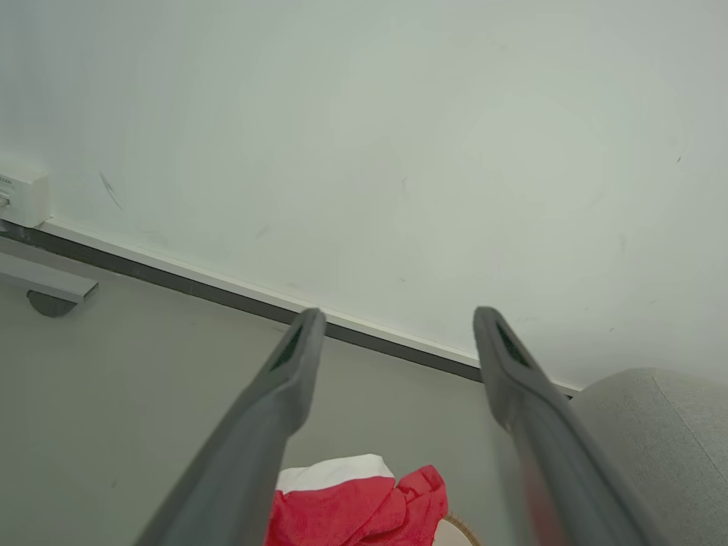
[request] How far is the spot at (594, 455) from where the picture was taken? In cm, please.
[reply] 5.9 cm
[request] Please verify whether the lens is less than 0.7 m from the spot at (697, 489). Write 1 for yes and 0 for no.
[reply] 1
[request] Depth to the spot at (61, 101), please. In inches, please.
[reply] 24.2 in
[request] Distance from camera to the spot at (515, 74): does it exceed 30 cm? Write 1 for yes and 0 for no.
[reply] 1
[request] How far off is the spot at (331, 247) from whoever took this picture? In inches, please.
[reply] 28.5 in
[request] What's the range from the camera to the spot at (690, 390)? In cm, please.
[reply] 50.1 cm
